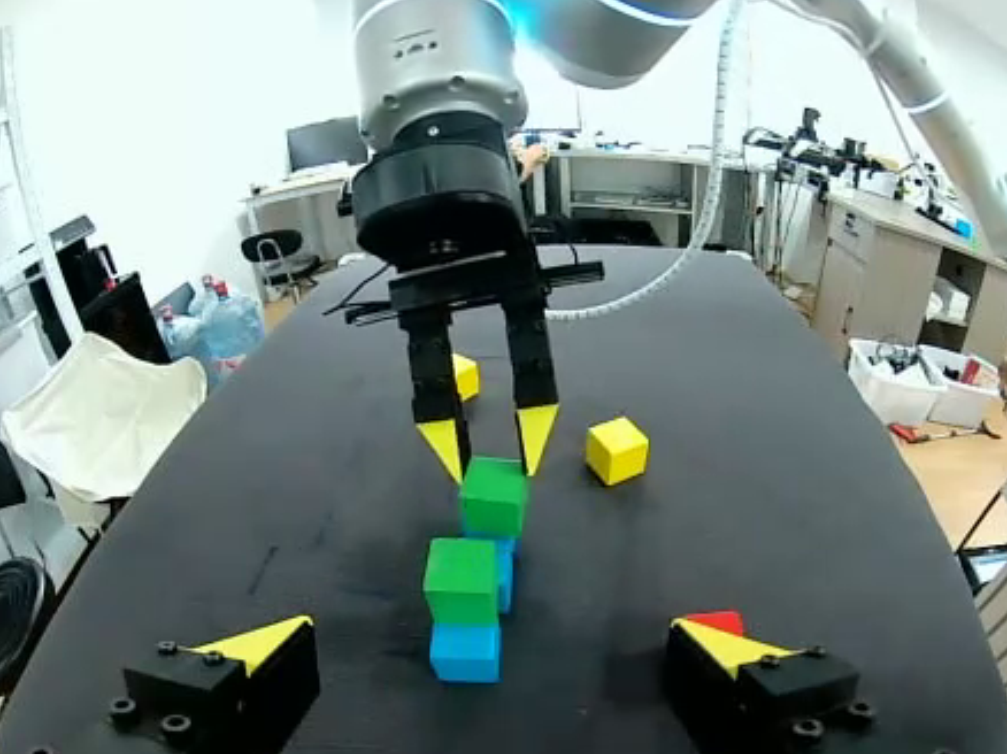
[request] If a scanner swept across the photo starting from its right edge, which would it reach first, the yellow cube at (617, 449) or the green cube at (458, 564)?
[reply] The yellow cube.
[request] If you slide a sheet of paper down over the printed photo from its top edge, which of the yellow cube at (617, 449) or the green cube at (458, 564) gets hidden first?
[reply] The yellow cube.
